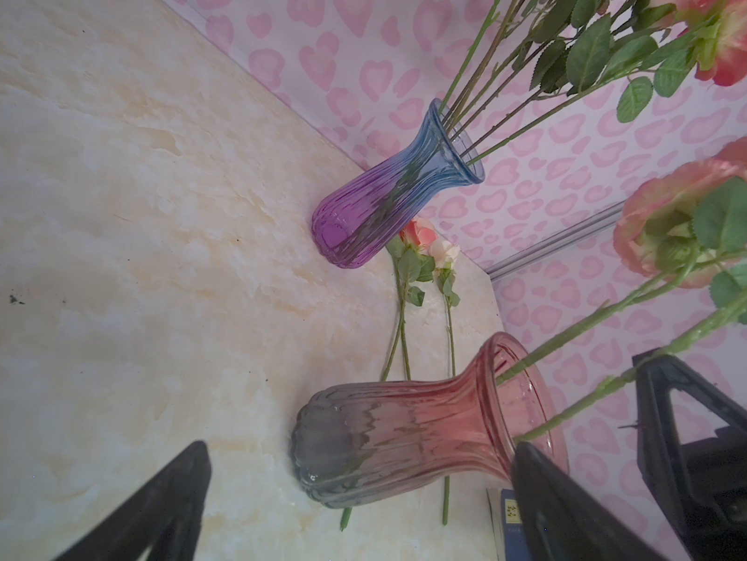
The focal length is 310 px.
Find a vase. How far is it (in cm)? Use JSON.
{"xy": [380, 437], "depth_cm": 24.7}
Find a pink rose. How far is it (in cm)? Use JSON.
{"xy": [669, 193], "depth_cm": 20.8}
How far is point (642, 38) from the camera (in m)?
0.29
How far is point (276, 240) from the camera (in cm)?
40.0
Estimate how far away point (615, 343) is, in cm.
71.4
